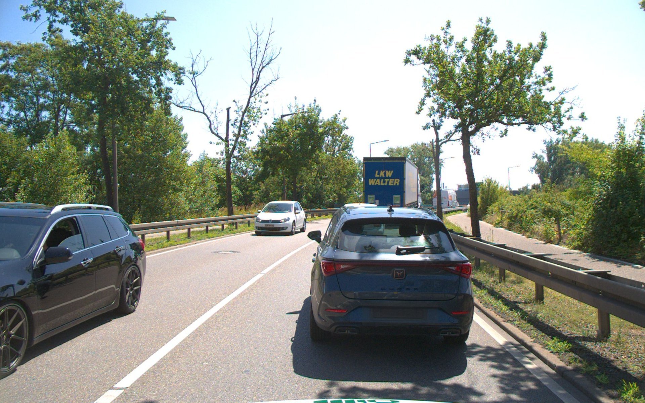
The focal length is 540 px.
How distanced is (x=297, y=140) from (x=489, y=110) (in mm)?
23802

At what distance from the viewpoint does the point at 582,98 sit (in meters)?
14.5

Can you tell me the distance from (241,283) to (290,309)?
254cm

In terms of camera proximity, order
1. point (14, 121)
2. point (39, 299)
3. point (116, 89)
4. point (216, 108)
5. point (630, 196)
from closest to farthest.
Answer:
point (39, 299)
point (630, 196)
point (116, 89)
point (216, 108)
point (14, 121)

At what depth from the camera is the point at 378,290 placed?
499 centimetres

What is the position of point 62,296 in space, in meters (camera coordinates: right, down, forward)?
(-2.66, 0.94, 5.45)

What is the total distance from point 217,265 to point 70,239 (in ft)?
20.2

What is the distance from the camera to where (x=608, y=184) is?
1390cm

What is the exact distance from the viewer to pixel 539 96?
14002 millimetres

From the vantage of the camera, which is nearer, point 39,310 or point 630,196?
point 39,310

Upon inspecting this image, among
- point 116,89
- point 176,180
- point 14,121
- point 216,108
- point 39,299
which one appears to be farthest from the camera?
point 14,121

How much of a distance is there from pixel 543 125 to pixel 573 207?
8.69 meters

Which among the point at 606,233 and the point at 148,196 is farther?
the point at 148,196

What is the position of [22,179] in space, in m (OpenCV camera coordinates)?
(-16.27, -0.98, 28.90)

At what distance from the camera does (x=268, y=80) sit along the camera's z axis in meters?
28.3

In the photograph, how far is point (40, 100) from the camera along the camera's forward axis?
38.7m

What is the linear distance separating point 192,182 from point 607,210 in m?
26.9

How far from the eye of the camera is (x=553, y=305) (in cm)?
732

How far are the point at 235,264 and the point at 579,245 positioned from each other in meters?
9.79

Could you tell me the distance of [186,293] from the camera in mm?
8951

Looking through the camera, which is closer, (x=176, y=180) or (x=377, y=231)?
(x=377, y=231)

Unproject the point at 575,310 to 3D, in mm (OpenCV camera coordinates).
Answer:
(3245, 1407, 7104)

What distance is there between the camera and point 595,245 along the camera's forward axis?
566 inches
